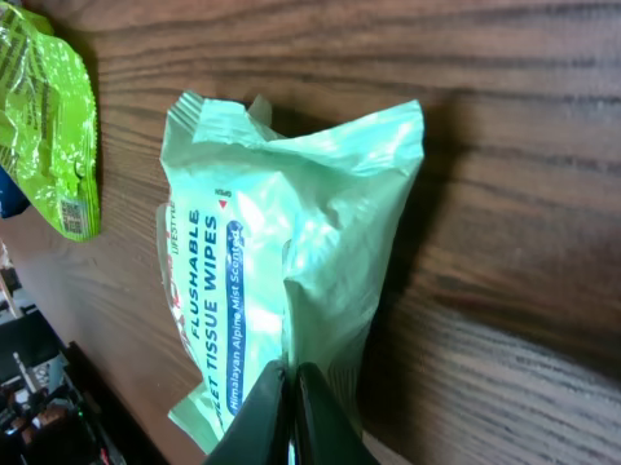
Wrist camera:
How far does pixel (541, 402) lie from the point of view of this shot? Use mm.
About 88 millimetres.
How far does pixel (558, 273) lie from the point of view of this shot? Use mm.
About 77 millimetres.
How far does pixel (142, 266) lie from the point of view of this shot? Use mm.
About 239 millimetres.
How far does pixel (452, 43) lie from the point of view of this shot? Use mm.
About 76 millimetres.
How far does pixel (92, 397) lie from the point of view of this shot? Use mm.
About 472 millimetres.
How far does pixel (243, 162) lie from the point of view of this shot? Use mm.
About 100 millimetres.
